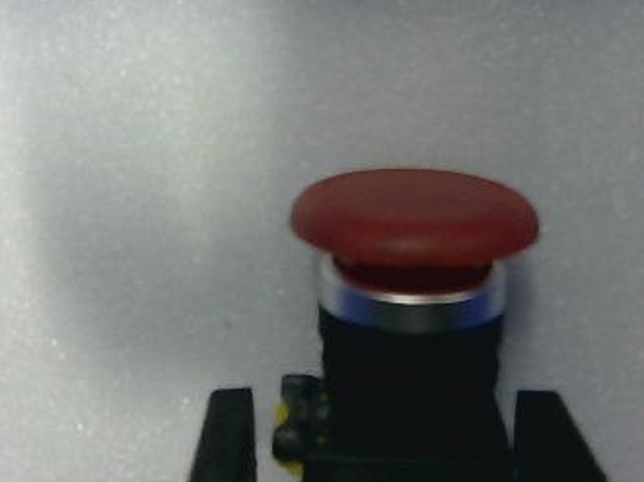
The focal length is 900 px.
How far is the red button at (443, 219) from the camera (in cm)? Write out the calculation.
Physical size ≈ 3.8 cm
Endpoints: (290, 219), (536, 219)
Apparent size = 536 - 290 = 246 px
Distance from the camera = focal length * physical size / apparent size = 900 * 3.8 / 246 = 13.9 cm
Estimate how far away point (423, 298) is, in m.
0.13
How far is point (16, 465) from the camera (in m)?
0.17
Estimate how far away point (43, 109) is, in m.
0.16
